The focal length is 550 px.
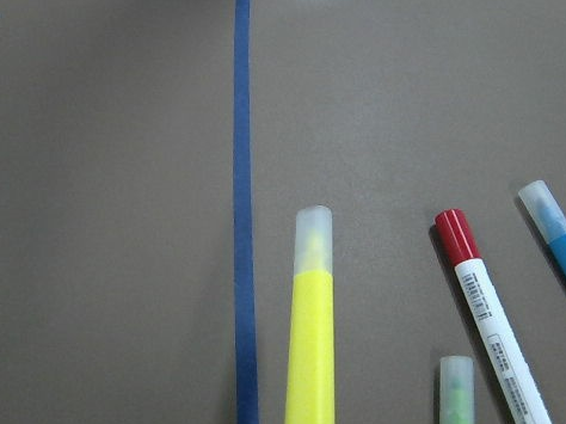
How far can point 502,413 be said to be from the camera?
0.268 metres

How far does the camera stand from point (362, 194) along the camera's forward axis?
32.1cm

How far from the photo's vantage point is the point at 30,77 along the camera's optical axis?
1.102ft

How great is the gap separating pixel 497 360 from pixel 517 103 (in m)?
0.183

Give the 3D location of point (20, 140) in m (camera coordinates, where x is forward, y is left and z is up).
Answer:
(0.312, 0.151, 0.041)

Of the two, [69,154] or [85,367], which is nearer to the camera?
[85,367]

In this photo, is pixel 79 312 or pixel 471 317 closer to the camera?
pixel 79 312

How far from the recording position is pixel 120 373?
25.4cm

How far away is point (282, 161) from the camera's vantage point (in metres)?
0.326

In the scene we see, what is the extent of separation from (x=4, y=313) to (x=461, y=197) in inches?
10.04

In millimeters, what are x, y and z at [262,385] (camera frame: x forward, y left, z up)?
(259, 10, -81)

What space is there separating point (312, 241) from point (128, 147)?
0.479ft

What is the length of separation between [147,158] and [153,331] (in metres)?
0.103

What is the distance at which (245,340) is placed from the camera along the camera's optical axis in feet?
0.883

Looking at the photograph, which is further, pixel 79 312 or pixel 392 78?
pixel 392 78

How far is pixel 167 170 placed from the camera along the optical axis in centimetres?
31.3

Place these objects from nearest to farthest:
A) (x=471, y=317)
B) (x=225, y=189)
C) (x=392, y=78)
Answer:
(x=471, y=317)
(x=225, y=189)
(x=392, y=78)

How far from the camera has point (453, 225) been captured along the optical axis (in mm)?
306

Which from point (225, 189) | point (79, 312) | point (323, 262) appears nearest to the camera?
point (323, 262)

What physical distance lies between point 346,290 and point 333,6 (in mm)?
220

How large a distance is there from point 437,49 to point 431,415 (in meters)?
0.247

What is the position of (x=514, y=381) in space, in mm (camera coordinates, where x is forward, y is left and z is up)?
(263, -108, -79)

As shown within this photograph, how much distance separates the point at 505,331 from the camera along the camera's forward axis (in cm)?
27.4
